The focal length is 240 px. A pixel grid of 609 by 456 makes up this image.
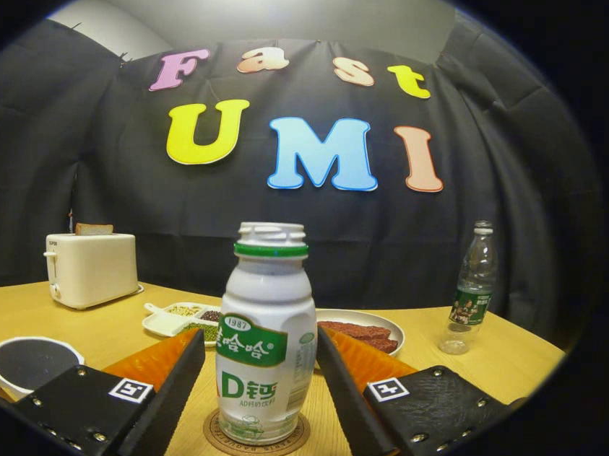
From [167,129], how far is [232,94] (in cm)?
28.3

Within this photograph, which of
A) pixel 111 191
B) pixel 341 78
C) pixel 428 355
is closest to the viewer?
pixel 428 355

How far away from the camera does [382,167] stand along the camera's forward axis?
2.348 ft

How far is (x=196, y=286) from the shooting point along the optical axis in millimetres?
648

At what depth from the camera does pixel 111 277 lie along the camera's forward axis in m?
0.37

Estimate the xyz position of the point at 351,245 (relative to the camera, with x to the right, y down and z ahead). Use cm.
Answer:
(14.0, 5.8, 68.9)

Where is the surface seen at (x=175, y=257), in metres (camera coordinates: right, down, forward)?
(-0.395, 0.105, 0.650)

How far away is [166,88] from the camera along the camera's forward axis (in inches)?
27.47

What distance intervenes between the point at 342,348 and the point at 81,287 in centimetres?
47.3

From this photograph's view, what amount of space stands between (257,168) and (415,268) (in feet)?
1.99

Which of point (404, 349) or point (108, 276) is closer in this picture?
point (404, 349)

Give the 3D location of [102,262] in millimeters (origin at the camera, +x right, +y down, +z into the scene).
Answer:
(-408, 79, 349)

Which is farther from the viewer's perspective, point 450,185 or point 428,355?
point 450,185

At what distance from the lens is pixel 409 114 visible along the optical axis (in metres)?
0.75

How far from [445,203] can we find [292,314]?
81.0cm

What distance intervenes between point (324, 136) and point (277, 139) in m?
0.15

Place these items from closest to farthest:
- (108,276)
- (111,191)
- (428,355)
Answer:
(428,355) → (108,276) → (111,191)

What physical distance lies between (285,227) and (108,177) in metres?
0.92

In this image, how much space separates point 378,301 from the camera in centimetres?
68.3

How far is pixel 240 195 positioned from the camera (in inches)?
26.75

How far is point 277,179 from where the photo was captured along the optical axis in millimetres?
690

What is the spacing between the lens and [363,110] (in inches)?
28.91

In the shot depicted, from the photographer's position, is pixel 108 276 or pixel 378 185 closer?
pixel 108 276
